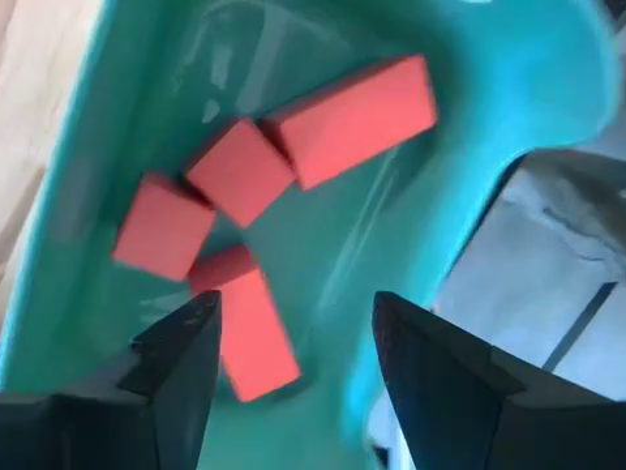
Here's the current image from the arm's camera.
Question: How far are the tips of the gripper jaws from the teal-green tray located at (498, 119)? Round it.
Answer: 12 cm

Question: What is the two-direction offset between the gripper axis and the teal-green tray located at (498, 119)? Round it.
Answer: right 8 cm, then up 4 cm

